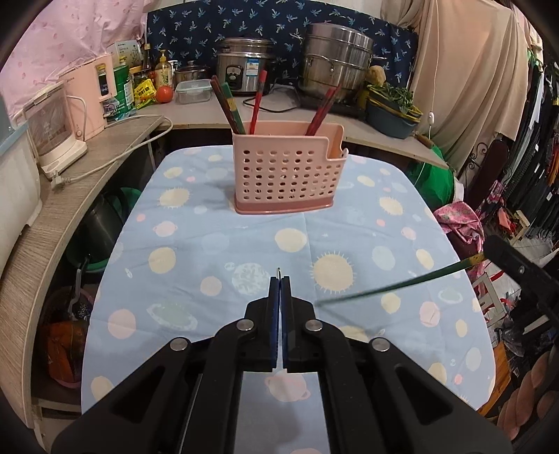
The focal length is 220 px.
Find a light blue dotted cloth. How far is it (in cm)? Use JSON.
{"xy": [187, 265], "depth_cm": 28.8}
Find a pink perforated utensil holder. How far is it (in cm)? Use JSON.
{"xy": [286, 170], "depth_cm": 32.1}
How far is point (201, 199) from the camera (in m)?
0.383
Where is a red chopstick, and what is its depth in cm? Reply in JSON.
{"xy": [262, 74], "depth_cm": 26.7}
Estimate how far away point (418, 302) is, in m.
0.277
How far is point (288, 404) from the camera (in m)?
0.180
